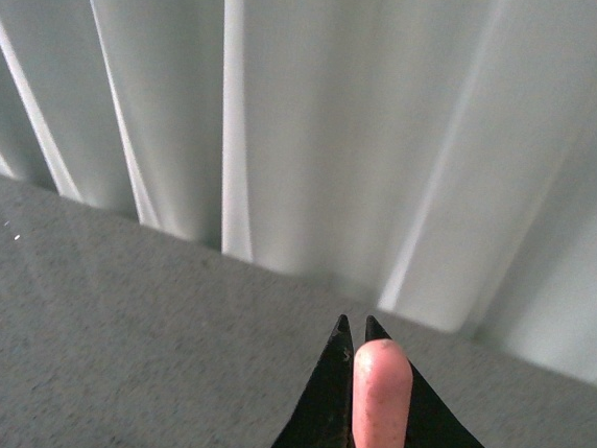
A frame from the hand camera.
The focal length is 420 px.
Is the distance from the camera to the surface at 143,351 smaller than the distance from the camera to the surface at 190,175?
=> yes
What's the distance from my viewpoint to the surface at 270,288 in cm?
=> 47.1 centimetres
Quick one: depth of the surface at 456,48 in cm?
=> 30.0 centimetres
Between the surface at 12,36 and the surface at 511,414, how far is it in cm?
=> 60.7 centimetres
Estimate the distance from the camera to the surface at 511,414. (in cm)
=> 36.9 centimetres
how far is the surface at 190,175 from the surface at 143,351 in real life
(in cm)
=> 19.4 centimetres
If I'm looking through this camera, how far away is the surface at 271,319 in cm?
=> 43.9 centimetres
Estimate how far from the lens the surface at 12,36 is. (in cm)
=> 42.7 centimetres
